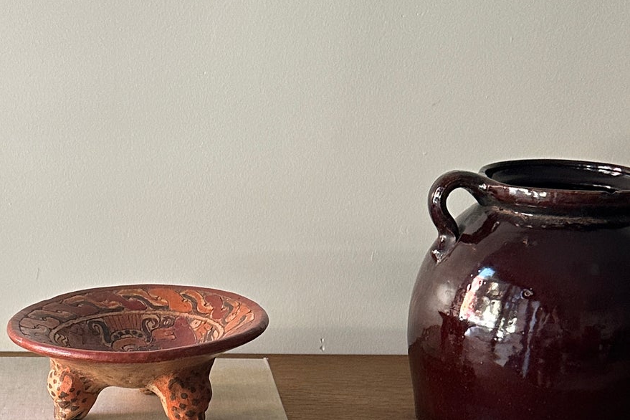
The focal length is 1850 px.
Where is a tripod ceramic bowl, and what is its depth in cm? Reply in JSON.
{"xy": [137, 343], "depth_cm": 146.9}
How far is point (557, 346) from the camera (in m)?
1.345
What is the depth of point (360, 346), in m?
1.704
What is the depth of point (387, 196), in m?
1.652
